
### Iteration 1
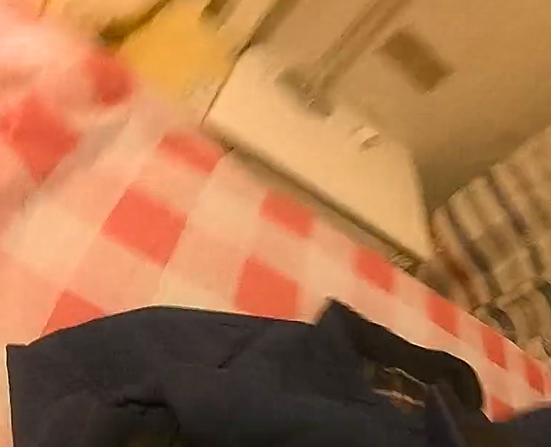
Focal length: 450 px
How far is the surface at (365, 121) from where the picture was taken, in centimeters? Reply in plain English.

I'd say 111 cm.

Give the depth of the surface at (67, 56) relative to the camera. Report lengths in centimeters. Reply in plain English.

It's 33 cm away.

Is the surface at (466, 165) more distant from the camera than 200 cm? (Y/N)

N.

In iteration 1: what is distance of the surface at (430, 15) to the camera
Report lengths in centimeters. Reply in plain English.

The camera is 93 cm from the surface at (430, 15).

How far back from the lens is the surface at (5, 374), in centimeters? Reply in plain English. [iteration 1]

21 cm from the camera.


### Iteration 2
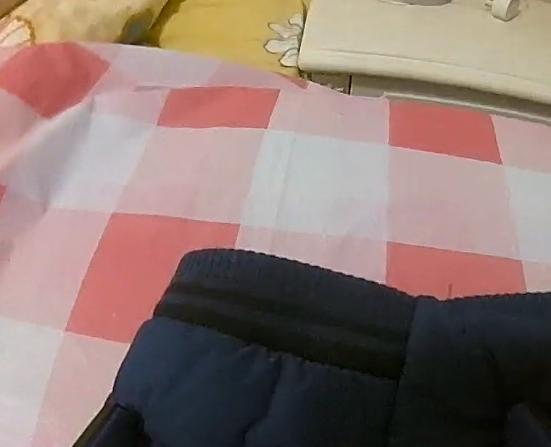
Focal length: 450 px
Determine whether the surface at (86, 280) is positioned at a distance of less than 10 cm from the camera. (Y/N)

N.

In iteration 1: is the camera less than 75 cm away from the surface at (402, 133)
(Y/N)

N.


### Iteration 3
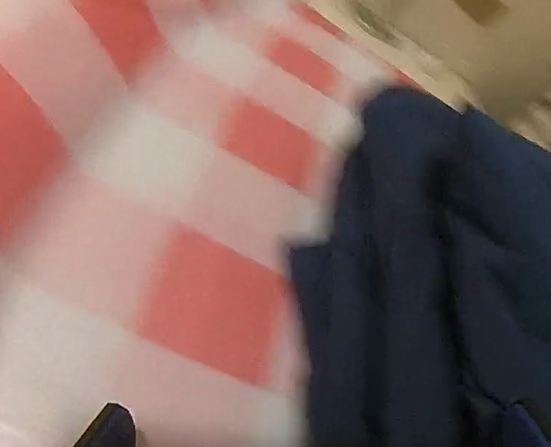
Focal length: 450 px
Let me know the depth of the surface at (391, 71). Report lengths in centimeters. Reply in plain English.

Roughly 43 cm from the viewpoint.

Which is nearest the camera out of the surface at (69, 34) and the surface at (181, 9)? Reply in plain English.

The surface at (69, 34) is the nearer one.

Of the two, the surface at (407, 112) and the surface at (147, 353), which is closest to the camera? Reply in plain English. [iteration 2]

The surface at (147, 353) is the nearer one.

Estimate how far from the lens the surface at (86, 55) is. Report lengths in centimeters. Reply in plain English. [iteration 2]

It's 24 cm away.

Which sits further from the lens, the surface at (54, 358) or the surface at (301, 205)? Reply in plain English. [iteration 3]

The surface at (301, 205) sits farther back.

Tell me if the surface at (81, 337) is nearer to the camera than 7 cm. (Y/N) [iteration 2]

N.

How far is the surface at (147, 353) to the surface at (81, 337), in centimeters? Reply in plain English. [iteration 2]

My estimate is 5 cm.

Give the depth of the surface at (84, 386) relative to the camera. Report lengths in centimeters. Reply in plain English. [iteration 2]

Estimated at 14 cm.

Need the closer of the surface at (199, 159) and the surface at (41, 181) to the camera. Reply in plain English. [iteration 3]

Should be the surface at (41, 181).

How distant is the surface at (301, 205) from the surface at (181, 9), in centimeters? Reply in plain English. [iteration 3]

15 cm

